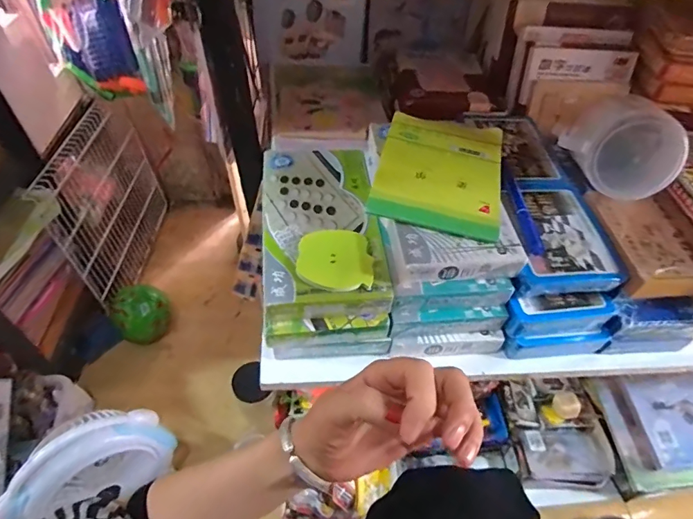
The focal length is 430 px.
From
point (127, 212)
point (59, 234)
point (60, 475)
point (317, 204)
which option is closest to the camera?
point (317, 204)

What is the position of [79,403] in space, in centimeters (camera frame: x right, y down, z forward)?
(-56.1, 30.4, 92.0)

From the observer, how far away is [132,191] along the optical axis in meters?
1.241

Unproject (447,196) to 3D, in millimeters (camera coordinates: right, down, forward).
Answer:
(101, -62, 431)

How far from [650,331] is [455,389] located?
0.299 metres

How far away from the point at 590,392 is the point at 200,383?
0.873 meters

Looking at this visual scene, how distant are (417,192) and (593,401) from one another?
70.0 cm

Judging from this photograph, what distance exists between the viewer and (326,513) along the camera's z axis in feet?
2.397

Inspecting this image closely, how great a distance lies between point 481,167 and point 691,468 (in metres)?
0.695

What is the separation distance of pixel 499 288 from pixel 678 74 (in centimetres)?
40.6

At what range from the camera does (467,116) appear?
57.8cm

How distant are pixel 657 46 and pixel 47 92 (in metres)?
1.174

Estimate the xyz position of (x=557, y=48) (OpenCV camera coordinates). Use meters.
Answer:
(0.276, -0.275, 0.567)

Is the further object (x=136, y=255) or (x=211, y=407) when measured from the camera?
(x=136, y=255)

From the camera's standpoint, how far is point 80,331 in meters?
1.064

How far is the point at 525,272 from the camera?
40.5 cm

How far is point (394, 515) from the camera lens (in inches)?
18.93

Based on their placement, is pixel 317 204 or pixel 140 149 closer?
pixel 317 204

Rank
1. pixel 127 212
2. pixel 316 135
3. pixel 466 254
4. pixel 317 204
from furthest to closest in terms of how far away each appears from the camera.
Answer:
pixel 127 212
pixel 316 135
pixel 317 204
pixel 466 254

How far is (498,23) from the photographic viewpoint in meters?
0.625

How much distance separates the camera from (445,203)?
1.395 feet

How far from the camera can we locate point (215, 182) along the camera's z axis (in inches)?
56.97

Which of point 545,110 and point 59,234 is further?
point 59,234
